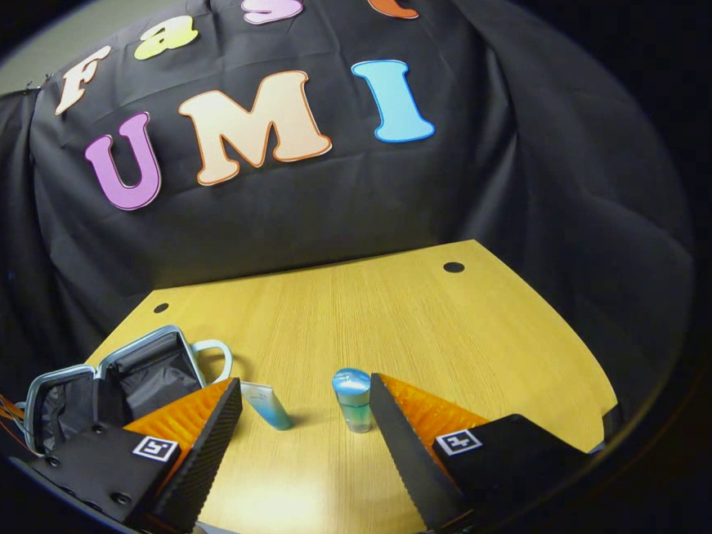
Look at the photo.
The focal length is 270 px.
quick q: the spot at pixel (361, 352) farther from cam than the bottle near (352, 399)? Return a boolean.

True

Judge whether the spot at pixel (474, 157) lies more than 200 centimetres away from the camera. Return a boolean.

False

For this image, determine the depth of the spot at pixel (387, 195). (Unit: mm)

687

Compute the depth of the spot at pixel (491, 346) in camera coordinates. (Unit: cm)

40.2

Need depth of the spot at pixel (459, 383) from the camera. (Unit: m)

0.348

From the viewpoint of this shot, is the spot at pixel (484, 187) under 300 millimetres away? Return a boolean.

False

